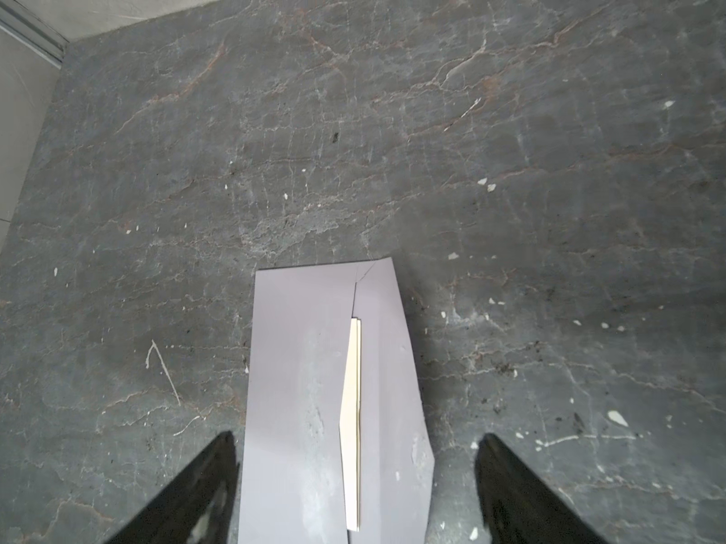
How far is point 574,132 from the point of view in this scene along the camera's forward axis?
20.3 centimetres

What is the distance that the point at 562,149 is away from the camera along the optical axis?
0.204 m

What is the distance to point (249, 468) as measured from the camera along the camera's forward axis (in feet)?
0.770

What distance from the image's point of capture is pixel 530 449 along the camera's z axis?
0.589 ft

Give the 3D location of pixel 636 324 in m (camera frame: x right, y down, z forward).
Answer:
(0.154, 0.028, 0.174)

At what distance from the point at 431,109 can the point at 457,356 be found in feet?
0.576

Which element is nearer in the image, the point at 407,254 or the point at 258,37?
the point at 407,254

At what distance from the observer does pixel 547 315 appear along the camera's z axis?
0.189 metres

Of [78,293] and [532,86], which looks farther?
[78,293]

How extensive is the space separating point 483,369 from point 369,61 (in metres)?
0.253

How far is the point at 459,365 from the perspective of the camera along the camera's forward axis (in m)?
0.200

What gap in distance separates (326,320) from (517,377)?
5.28 inches

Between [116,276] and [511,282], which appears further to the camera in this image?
[116,276]

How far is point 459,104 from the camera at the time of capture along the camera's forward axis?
0.765ft

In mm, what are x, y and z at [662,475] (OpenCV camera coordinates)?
(154, 98, 160)

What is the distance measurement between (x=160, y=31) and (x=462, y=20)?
38.1cm

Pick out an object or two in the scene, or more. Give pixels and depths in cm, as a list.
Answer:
- letter [352,400]: 21.9 cm

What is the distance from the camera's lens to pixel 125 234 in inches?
13.28
